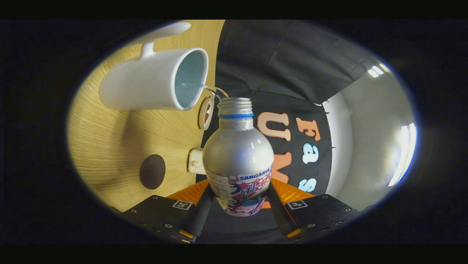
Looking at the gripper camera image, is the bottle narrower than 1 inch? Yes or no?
No

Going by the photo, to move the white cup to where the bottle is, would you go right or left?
right

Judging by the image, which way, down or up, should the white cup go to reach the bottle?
down

